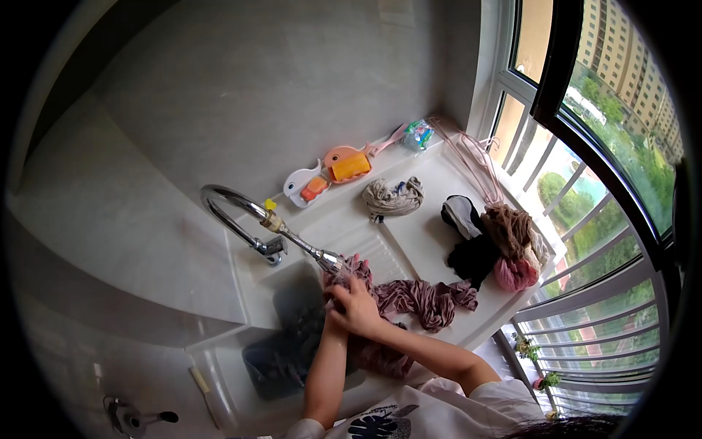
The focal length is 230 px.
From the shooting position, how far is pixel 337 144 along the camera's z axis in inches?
25.84

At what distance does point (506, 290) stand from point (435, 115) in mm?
631

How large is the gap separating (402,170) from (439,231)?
0.737 feet

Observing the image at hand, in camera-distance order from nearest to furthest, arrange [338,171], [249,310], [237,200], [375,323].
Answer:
1. [237,200]
2. [375,323]
3. [249,310]
4. [338,171]

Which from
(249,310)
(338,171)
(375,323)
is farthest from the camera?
(338,171)

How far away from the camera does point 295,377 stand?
567 mm

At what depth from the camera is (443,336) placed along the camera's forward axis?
1.487ft

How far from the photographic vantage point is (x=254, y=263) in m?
0.694

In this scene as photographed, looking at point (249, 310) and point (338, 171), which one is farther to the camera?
point (338, 171)

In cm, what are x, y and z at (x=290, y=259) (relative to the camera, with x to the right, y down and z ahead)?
(-17.2, 13.3, 66.9)

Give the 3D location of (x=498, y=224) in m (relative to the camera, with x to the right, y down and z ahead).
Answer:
(0.381, 0.021, 0.472)

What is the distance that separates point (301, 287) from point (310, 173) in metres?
0.361

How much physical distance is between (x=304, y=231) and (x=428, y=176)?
1.396 feet

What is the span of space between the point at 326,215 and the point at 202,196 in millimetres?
381

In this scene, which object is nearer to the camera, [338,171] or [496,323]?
[496,323]

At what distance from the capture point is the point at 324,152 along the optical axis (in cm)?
65.4

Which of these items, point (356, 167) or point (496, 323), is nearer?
point (496, 323)

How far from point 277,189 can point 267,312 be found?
1.287 ft

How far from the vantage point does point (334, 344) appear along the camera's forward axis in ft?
1.422

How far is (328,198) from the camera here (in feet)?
2.194

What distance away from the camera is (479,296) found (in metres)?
0.475

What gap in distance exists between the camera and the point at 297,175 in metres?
0.643

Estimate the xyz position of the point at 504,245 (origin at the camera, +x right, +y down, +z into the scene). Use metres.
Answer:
(0.393, 0.072, 0.457)
